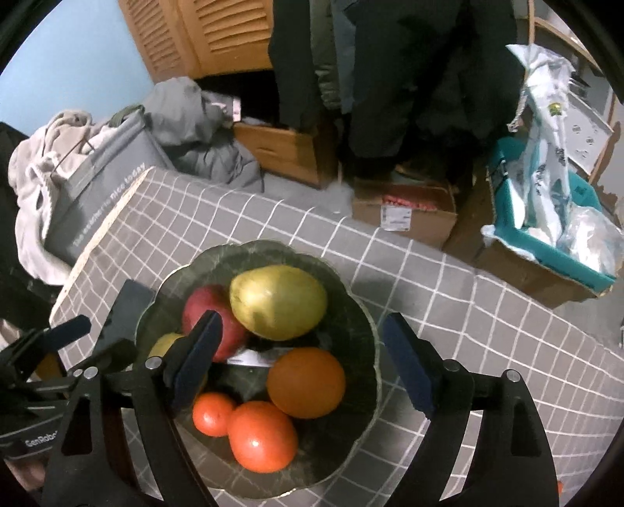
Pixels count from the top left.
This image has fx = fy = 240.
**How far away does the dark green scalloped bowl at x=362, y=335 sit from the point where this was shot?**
18.2 cm or so.

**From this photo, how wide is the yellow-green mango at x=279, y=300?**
About 7.9 cm.

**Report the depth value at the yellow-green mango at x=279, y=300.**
The depth is 17.5 cm.

